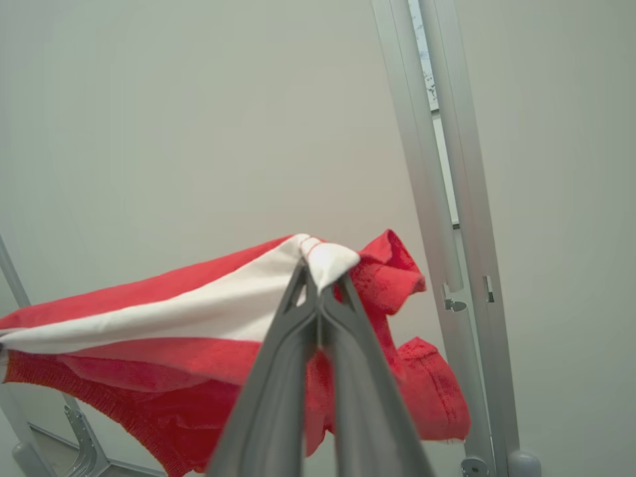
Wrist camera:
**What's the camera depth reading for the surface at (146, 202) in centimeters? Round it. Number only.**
57

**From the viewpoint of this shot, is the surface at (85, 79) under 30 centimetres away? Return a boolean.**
false

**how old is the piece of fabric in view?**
Can't tell its age from a photo.

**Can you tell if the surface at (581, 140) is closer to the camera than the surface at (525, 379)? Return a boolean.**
true

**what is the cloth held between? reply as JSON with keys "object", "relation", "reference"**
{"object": "red and white cloth", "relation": "held between", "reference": "gripper fingers"}

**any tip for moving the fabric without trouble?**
Keep a firm grip and move it slowly so the loose parts don't snag on the metal frame.

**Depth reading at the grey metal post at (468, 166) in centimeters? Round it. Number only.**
38

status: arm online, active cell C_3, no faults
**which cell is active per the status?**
C_3

